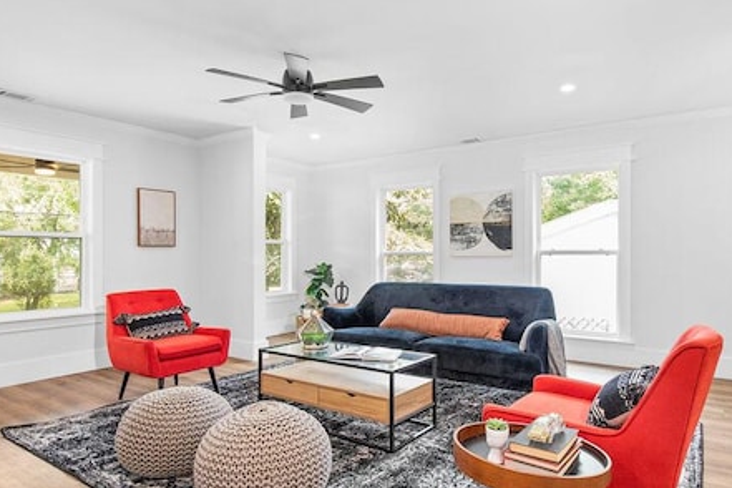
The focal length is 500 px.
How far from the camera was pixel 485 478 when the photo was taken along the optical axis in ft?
5.01

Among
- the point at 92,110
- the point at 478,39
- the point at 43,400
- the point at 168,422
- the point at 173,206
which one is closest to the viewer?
the point at 168,422

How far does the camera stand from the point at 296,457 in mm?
2254

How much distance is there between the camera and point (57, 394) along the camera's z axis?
4359 mm

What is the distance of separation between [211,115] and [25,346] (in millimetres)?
2829

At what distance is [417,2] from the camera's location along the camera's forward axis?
2901mm

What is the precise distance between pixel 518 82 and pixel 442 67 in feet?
2.47

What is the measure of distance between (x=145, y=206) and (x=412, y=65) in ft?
11.6

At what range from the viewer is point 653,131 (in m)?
5.17

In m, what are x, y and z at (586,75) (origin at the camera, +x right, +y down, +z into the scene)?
(1.76, -1.34, 4.02)

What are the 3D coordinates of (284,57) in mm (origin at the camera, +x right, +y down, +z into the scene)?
(-572, -1318, 3635)

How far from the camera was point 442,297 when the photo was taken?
5.39m

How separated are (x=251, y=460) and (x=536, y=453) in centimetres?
127

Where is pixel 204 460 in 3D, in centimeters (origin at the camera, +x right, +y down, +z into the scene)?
(-73, 99, 229)

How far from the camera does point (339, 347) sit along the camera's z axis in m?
3.99

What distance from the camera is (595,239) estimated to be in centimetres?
557

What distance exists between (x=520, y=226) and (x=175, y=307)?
3.93m

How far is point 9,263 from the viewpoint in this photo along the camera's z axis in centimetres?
483

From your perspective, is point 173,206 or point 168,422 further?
point 173,206

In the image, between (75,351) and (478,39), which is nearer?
(478,39)

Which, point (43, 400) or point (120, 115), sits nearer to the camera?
point (43, 400)

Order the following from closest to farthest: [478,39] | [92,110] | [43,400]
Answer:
[478,39] → [43,400] → [92,110]

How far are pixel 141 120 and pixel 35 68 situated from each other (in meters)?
1.47
